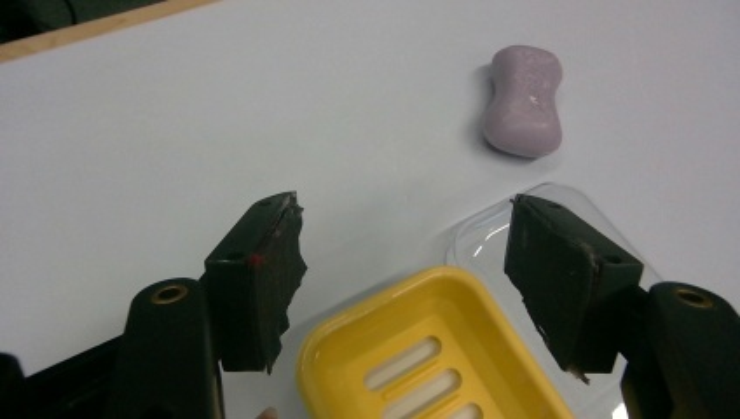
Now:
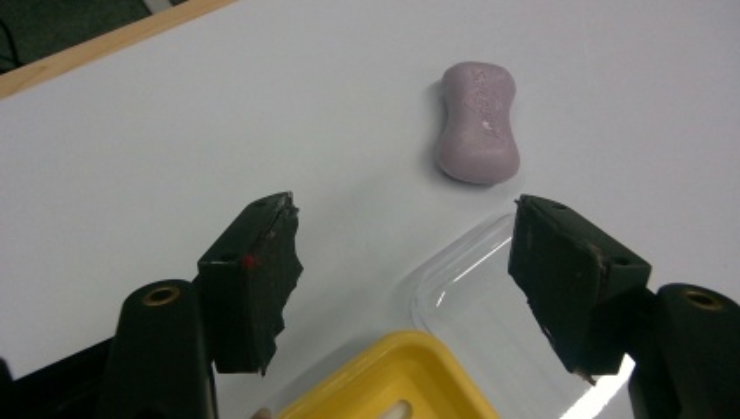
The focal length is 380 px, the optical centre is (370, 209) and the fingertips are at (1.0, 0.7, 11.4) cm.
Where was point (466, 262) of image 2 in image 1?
[497, 224]
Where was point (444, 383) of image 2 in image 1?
[475, 319]
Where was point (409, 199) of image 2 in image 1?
[451, 164]
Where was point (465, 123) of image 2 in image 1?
[513, 96]
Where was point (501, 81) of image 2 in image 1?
[550, 64]
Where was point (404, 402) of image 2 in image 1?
[432, 338]
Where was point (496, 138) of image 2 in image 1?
[542, 112]
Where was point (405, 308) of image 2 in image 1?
[441, 254]
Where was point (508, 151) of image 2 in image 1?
[552, 125]
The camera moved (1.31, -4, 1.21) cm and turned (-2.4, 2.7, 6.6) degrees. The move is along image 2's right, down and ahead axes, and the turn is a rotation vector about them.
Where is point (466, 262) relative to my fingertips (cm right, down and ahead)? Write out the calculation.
Same point in image 1: (497, 224)
Lens distortion: small
Without the rotation = (497, 224) rotated by (2.4, -2.7, -6.6) degrees = (477, 195)
Parallax in y = 195 - 262 = -67 px
Pixels from centre = 195 - 209 = -14 px
Depth = (focal length * move down - pixels from centre * move ahead) / parallax = (380 * (-4) - (-14) * 1.21) / (-67) = (-1520 - (-16.94)) / (-67) = -1503.06 / (-67) = 22.4 cm
Right of the camera = (x - centre x) * depth / focal length = (466 - 370) * 22.4 / 380 = 5.7 cm
Down from the camera = (y - centre y) * depth / focal length = (262 - 209) * 22.4 / 380 = 3.1 cm
Offset = (right, down, depth) - fingertips = (5.7, 3.1, 22.4) - (1.0, 0.7, 11.4) = (4.7, 2.4, 11.0) cm
Would closing now pinch that exact spot? no
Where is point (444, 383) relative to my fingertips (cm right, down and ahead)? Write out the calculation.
Same point in image 1: (475, 319)
Lens distortion: small
Without the rotation = (475, 319) rotated by (2.4, -2.7, -6.6) degrees = (466, 289)
Parallax in y = 289 - 383 = -94 px
Pixels from centre = 289 - 209 = 80 px
Depth = (focal length * move down - pixels from centre * move ahead) / parallax = (380 * (-4) - 80 * 1.21) / (-94) = (-1520 - 96.8) / (-94) = -1616.8 / (-94) = 17.2 cm
Right of the camera = (x - centre x) * depth / focal length = (444 - 370) * 17.2 / 380 = 3.3 cm
Down from the camera = (y - centre y) * depth / focal length = (383 - 209) * 17.2 / 380 = 7.9 cm
Offset = (right, down, depth) - fingertips = (3.3, 7.9, 17.2) - (1.0, 0.7, 11.4) = (2.3, 7.2, 5.8) cm
Would closing now pinch that exact spot? no
